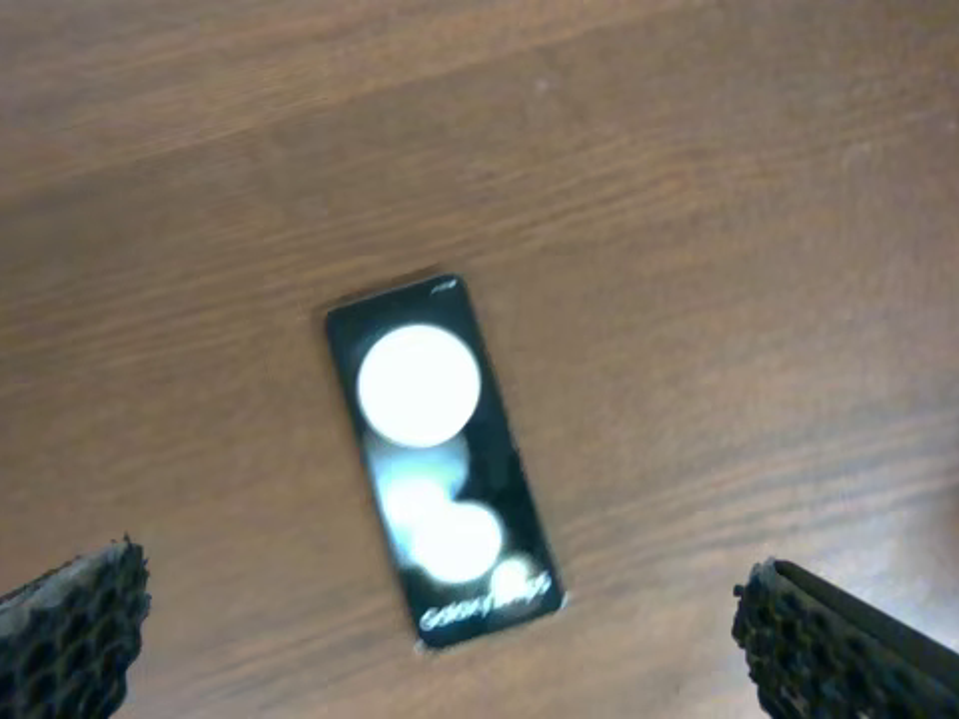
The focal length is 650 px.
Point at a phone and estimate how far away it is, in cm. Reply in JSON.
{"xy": [480, 580], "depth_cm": 29.5}
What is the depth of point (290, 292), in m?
0.32
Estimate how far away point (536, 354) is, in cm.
31.3
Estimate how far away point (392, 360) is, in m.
0.31
